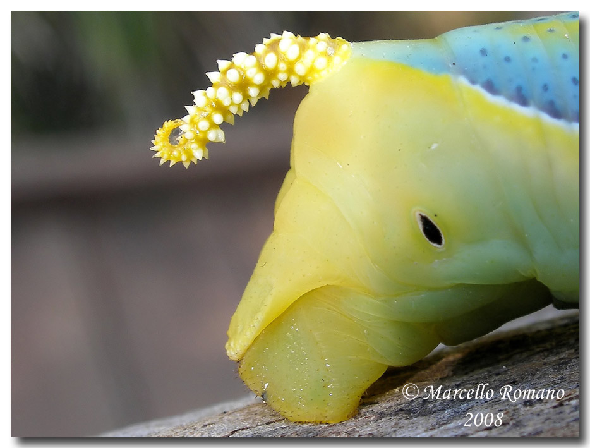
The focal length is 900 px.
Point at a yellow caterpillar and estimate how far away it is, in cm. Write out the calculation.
Pixel: (401, 199)
Edges: (240, 373), (575, 12)
Size in pixels = sqrt((575 - 240)**2 + (373 - 12)**2) = 492 px
Physical size ~ 2.7 cm
Distance from the camera = focal length * physical size / size in pixels = 900 * 2.7 / 492 = 4.9 cm
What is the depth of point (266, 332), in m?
0.054
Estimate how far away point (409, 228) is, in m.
0.049
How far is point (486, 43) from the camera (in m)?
0.049
